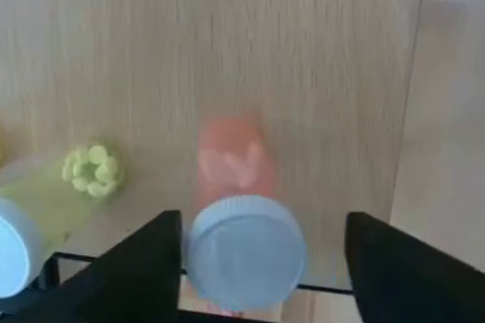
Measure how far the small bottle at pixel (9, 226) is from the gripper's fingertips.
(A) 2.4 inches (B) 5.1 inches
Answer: (A)
